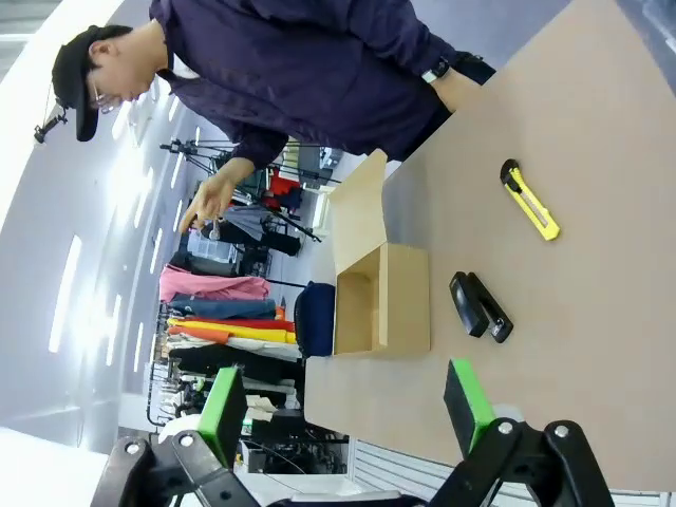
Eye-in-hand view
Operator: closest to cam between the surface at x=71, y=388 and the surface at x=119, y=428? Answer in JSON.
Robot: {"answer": "surface at x=71, y=388"}
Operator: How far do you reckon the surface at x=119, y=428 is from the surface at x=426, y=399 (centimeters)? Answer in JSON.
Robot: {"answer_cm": 642.6}
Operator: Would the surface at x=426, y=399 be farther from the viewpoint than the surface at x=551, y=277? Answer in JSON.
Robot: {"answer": true}
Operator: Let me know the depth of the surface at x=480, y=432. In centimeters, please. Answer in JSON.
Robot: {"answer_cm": 9.8}
